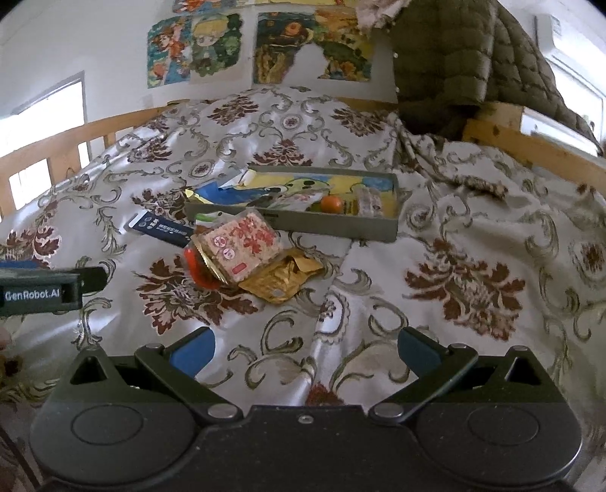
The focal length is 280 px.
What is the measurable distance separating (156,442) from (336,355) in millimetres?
193

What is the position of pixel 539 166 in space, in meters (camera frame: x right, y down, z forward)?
(0.465, -0.189, 0.399)

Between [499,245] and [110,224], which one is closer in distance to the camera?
[499,245]

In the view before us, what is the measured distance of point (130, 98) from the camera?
3.541 ft

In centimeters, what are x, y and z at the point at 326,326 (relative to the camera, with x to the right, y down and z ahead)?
(1.6, 5.6, 23.6)

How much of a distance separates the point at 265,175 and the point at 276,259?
336mm

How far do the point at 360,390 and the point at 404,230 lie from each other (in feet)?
0.986

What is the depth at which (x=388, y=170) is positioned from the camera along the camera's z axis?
0.619 m

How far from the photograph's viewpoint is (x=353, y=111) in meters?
0.797

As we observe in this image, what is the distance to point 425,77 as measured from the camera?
2.377 feet

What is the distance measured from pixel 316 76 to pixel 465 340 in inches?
48.28

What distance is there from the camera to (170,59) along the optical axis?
3.246 ft

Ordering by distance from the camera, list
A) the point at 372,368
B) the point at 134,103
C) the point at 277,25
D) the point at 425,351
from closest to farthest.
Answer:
1. the point at 425,351
2. the point at 372,368
3. the point at 277,25
4. the point at 134,103

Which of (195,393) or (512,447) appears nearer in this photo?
(512,447)

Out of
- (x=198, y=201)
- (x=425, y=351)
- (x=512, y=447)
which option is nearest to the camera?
(x=512, y=447)

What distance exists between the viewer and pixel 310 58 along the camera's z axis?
1019 millimetres

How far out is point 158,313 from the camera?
24.3 cm

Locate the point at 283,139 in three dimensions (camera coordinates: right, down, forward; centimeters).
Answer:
(-6.4, -33.1, 72.6)

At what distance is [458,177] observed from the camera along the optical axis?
49.2 cm

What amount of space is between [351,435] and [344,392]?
169 millimetres

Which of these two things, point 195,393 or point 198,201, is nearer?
point 195,393

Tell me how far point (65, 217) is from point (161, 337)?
30.1 centimetres

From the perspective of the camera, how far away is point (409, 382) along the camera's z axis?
205mm
